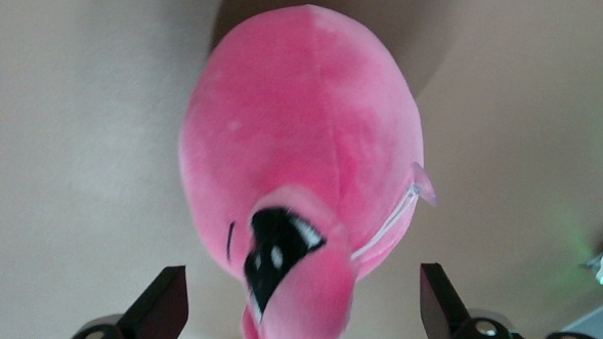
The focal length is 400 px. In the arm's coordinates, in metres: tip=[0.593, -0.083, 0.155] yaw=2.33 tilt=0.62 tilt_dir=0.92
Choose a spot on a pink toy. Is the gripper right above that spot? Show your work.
Pink toy: at (301, 140)
Going straight down, the gripper lands at: (304, 270)
Offset right in the picture: about 0.003 m
Offset up in the picture: about 0.038 m
Picture right, in the arm's axes = (cos(yaw), sin(yaw)) = (cos(2.33), sin(2.33)) = (-0.688, 0.725)
Picture up, in the arm's axes = (-sin(yaw), cos(yaw)) = (-0.725, -0.688)
Move = offset right * picture right + offset up * picture up = 0.003 * (-0.688, 0.725) + 0.038 * (-0.725, -0.688) = (-0.030, -0.024) m
Target = tip + move = (0.593, -0.083) + (-0.030, -0.024) = (0.563, -0.107) m
Length of the move = sqrt((-0.030)^2 + (-0.024)^2) = 0.038 m
Lined up (within 0.02 m)? 0.038 >= 0.02, so no
